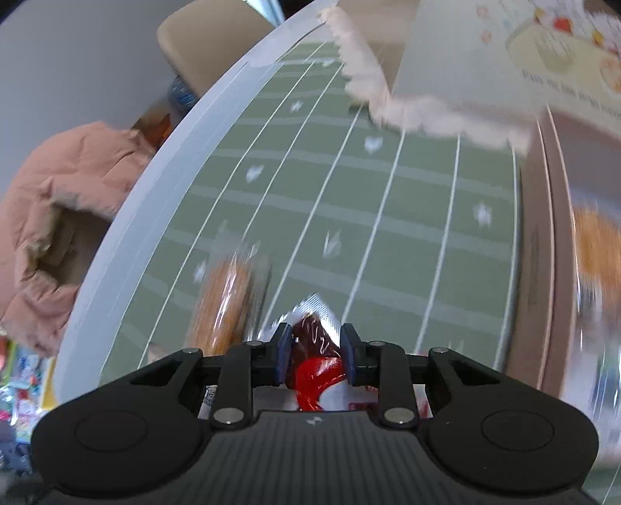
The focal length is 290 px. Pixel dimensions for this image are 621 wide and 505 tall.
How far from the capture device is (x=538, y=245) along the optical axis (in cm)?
12.6

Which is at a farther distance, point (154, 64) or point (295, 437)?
point (154, 64)

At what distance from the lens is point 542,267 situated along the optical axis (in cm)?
11.4

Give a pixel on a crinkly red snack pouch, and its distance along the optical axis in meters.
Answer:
(314,352), 0.133 meters

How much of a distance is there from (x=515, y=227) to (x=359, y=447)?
184mm

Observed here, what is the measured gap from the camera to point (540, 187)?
0.435 feet

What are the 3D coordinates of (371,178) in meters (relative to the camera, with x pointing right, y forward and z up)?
(0.044, 0.211, 0.063)

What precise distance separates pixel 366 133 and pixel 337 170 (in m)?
0.048

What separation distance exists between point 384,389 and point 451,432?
0.023m

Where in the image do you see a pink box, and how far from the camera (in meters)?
(543,249), 0.117 meters

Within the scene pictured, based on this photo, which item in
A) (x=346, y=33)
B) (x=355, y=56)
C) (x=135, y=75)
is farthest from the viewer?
(x=135, y=75)

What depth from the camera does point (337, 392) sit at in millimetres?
125

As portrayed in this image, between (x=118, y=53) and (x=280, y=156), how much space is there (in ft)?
6.146

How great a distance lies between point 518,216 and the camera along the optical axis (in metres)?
0.165

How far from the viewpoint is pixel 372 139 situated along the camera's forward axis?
0.747 ft

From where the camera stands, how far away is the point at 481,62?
0.563ft

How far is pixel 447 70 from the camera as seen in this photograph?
192 mm

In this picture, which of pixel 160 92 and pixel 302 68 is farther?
pixel 160 92

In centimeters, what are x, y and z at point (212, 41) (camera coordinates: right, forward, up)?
(-29.5, 62.7, 64.0)
